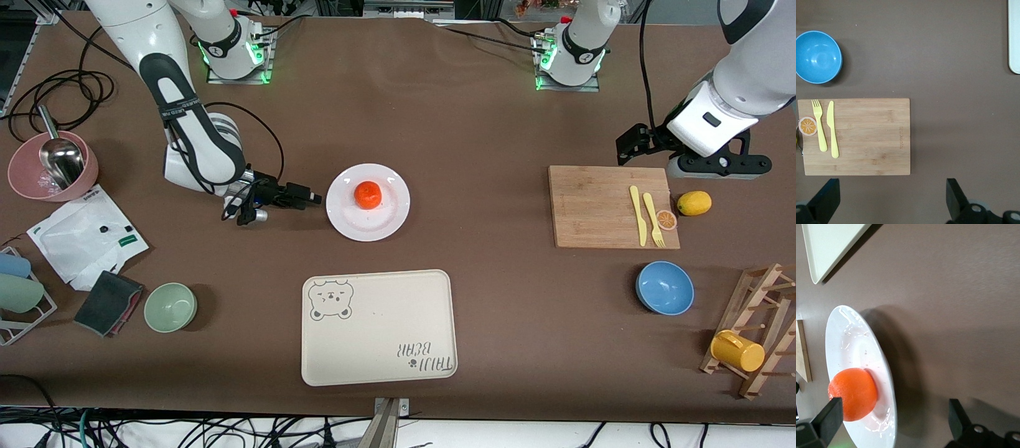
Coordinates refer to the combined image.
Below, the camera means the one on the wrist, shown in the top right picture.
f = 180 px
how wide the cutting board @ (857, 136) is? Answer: roughly 23.7 cm
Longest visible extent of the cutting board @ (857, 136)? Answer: I'd say 33.9 cm.
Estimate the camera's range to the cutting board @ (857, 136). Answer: Maybe 54.1 cm.
